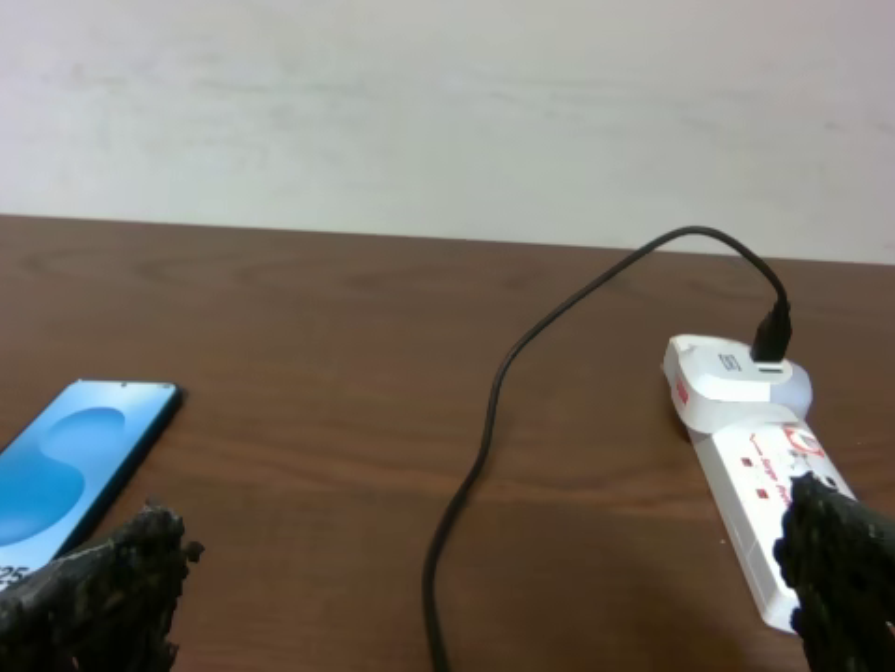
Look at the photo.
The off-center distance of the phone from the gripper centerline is 21 cm left.
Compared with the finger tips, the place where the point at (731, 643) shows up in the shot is lower.
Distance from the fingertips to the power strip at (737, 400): 27 cm.
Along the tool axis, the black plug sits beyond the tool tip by 23 cm.
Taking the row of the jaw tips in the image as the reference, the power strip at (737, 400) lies above it.
